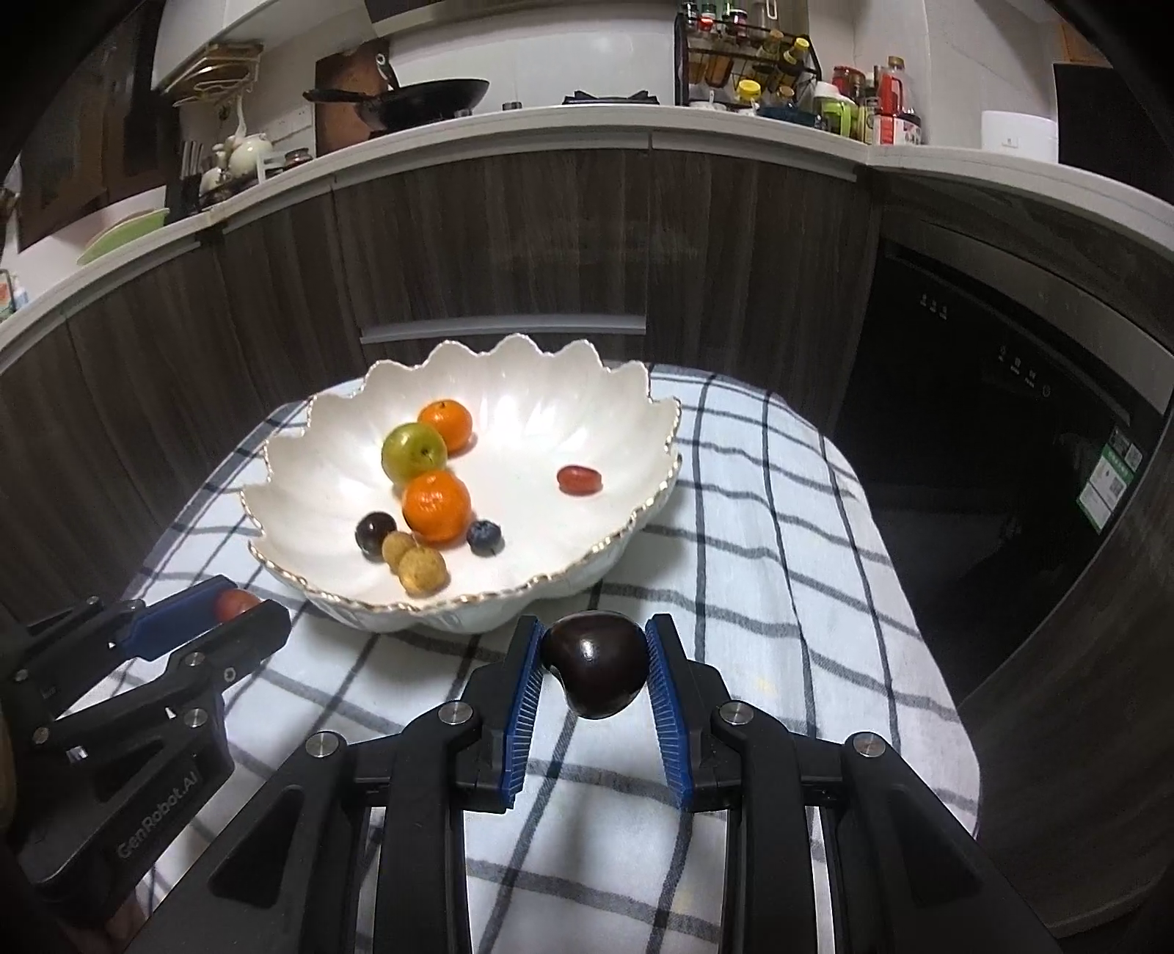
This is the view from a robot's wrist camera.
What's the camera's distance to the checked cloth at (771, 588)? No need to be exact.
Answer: 23 centimetres
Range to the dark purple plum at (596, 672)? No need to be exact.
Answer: 10 centimetres
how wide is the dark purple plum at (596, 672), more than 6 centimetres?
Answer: No
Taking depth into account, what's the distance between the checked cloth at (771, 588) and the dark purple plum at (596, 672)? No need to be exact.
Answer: 16 centimetres
